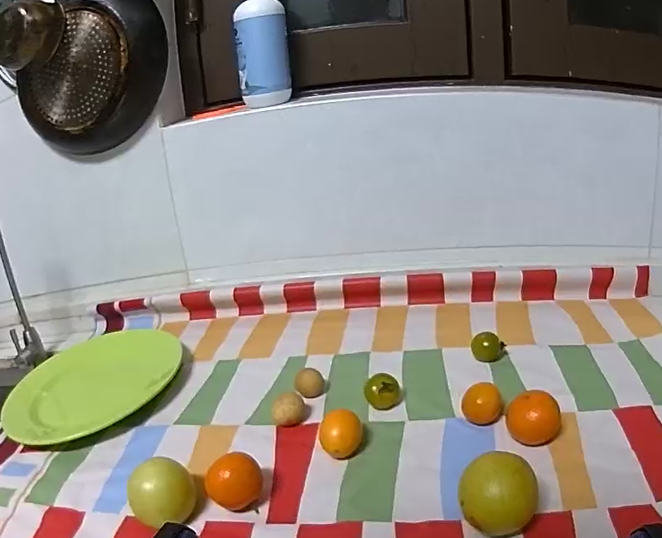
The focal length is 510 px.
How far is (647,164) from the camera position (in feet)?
1.720

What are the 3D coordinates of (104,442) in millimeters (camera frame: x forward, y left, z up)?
(416, 212, -145)

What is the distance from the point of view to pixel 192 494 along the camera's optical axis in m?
0.314

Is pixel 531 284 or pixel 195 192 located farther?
pixel 195 192

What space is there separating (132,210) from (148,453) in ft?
1.149

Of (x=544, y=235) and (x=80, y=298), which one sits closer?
(x=544, y=235)

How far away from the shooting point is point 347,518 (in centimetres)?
29.9

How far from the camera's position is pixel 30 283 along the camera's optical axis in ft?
2.282

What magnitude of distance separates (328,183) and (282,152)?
0.066 m

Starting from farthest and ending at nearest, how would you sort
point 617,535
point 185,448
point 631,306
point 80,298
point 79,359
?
1. point 80,298
2. point 79,359
3. point 631,306
4. point 185,448
5. point 617,535

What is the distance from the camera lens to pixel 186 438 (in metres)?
0.408

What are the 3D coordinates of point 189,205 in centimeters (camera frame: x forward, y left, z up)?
(62.5, 17.8, 8.4)

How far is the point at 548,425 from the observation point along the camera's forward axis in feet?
1.074

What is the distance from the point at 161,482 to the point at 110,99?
0.444 metres

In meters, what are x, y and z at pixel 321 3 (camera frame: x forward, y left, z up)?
(0.594, 0.024, 0.342)

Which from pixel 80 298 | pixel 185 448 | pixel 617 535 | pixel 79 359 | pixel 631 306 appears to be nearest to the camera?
pixel 617 535

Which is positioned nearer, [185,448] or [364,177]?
[185,448]

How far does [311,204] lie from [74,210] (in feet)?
1.102

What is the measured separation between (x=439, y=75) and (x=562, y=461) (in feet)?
1.553

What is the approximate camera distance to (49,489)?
0.358 metres

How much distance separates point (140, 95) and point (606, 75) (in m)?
0.565

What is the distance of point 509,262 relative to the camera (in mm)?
586

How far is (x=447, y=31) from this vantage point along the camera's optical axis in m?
0.576
